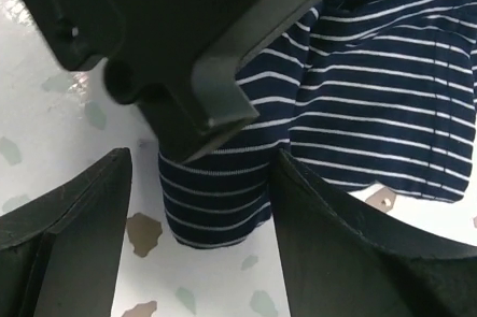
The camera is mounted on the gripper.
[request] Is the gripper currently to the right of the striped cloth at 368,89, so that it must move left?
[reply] No
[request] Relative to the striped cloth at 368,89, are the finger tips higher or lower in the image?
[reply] Lower
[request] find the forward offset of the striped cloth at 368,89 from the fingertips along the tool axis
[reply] Approx. 1.9 centimetres
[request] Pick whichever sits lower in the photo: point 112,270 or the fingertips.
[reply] Point 112,270
